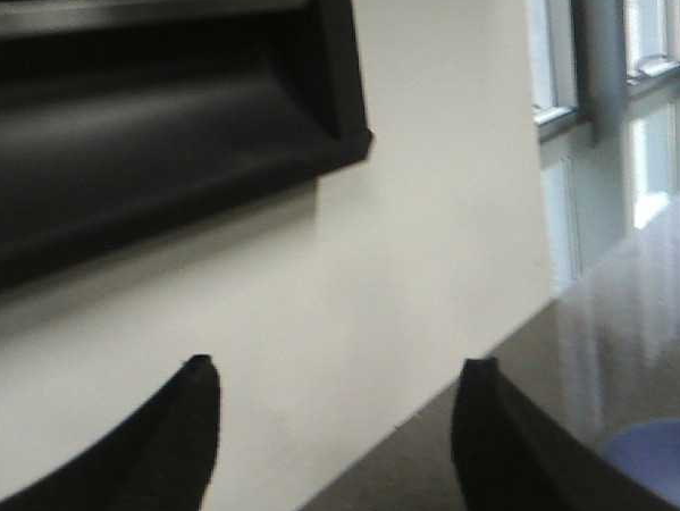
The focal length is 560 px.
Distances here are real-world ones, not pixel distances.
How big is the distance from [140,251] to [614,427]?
1.561ft

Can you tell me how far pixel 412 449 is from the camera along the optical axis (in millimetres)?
581

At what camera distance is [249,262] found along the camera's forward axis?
464 mm

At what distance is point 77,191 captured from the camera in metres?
0.306

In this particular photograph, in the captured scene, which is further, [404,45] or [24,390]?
[404,45]

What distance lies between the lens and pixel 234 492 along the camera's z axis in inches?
19.28

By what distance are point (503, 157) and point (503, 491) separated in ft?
2.091

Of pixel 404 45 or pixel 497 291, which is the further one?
pixel 497 291

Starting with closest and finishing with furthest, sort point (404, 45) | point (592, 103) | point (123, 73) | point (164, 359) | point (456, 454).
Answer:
point (456, 454) < point (123, 73) < point (164, 359) < point (404, 45) < point (592, 103)

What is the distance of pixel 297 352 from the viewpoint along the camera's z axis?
20.20 inches

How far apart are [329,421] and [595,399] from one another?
0.287 m

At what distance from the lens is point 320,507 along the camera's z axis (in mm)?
530

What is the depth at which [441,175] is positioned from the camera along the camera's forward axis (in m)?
0.608

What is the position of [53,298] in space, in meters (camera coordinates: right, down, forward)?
(-0.185, 0.027, 0.366)

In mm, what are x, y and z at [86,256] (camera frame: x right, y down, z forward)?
(-141, 0, 313)

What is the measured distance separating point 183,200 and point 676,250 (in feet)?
2.775

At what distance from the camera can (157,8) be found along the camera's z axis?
11.92 inches

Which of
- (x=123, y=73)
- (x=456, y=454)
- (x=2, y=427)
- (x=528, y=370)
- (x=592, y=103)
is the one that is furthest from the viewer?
(x=592, y=103)

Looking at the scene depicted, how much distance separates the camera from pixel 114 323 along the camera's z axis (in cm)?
39.5

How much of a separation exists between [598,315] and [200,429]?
2.503 feet

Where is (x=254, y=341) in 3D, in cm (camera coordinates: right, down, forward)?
(-7.2, 7.3, 47.9)

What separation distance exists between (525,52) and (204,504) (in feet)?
1.969
